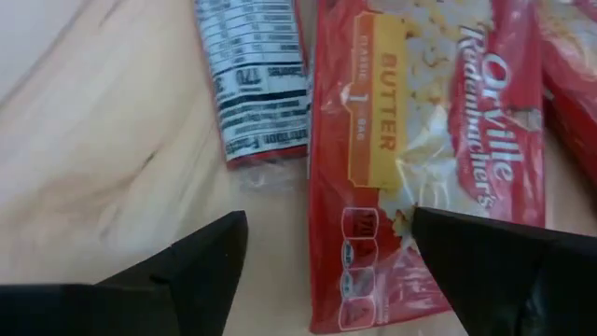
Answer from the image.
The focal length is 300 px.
What is the current distance between the fingertips and the red popcorn bag at pixel column 566, row 17? Roughly is fine.

7 inches

